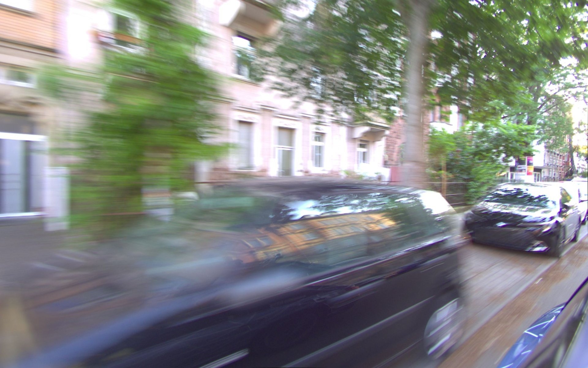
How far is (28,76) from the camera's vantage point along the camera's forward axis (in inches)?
109

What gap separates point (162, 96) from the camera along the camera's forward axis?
14.7ft

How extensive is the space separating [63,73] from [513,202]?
27.3 ft

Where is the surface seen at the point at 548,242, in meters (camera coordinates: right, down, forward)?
(4.91, 1.12, 5.76)

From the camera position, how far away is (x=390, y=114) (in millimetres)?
8836

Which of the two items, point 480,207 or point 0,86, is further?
point 0,86

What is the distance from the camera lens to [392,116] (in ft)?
29.0

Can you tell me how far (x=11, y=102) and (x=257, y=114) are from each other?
25.4ft

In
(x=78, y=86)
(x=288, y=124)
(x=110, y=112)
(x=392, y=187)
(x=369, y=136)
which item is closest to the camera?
(x=392, y=187)

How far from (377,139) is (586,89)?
669 inches

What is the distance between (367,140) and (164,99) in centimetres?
1560

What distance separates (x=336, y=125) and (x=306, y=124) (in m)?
2.17

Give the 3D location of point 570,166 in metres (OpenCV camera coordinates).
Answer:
(57.18, -2.73, 61.93)

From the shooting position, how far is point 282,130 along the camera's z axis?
14146 millimetres

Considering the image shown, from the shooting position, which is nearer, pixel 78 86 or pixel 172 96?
pixel 78 86

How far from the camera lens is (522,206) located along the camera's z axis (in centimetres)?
638

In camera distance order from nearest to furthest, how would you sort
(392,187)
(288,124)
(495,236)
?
(392,187), (495,236), (288,124)

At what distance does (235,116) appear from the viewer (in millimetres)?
12257

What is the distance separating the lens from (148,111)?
4668mm

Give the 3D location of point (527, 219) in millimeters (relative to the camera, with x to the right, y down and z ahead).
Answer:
(4675, 734, 5994)

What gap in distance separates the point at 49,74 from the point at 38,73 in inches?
4.8

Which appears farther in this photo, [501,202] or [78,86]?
[501,202]

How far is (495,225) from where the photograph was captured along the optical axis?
632cm
